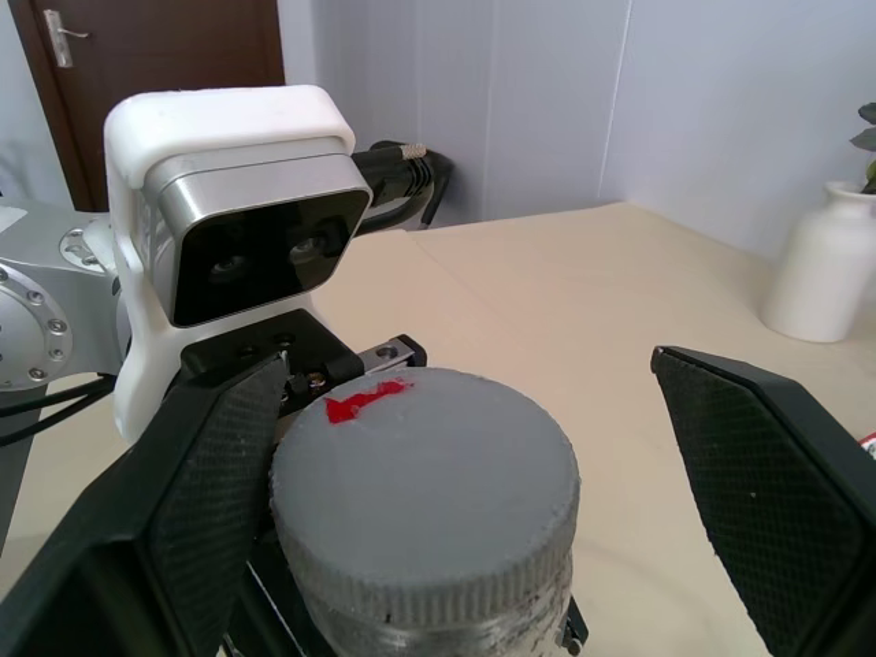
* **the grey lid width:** 44 mm
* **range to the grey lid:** 75 mm
